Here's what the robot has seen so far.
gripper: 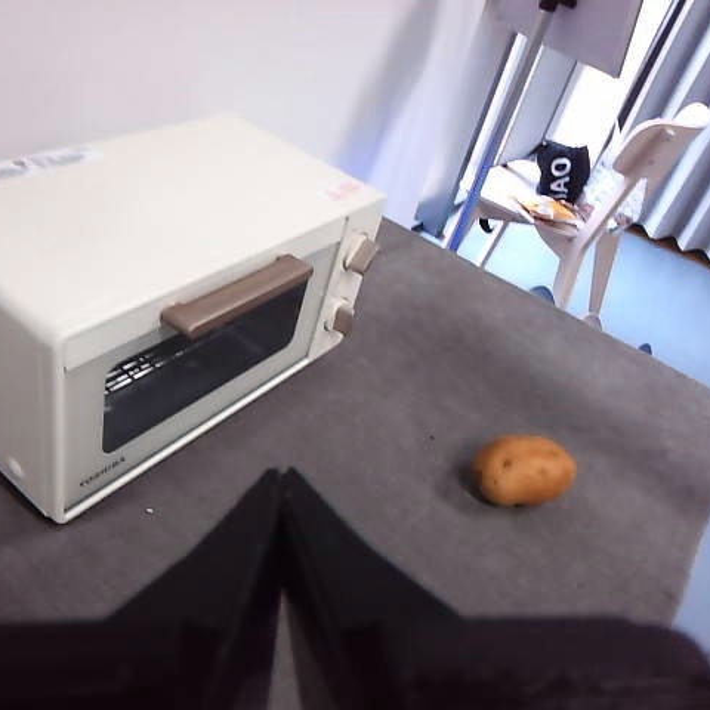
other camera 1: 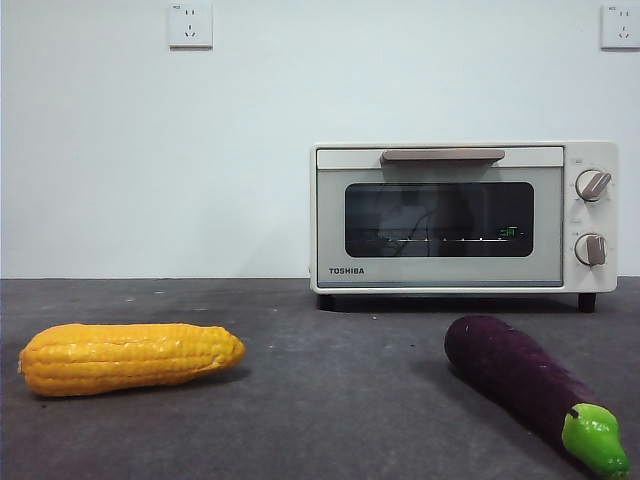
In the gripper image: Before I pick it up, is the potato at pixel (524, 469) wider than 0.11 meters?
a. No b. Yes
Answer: a
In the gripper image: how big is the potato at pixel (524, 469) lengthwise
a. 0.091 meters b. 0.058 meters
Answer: a
